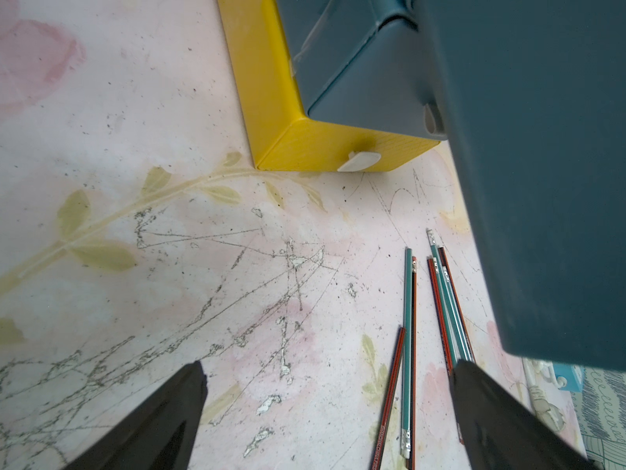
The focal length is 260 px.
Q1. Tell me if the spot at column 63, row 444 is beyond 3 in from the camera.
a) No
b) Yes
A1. b

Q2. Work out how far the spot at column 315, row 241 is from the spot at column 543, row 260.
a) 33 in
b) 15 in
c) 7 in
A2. c

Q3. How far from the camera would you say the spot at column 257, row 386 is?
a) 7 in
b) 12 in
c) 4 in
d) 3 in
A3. a

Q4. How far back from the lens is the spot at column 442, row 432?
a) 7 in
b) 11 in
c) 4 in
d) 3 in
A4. b

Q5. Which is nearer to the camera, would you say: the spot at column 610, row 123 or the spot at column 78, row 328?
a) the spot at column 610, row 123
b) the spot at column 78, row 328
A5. a

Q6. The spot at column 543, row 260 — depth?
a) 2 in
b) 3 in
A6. b

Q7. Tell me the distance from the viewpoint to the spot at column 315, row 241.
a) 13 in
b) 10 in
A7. b

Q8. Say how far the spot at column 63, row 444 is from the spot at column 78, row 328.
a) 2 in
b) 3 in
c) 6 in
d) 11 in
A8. a

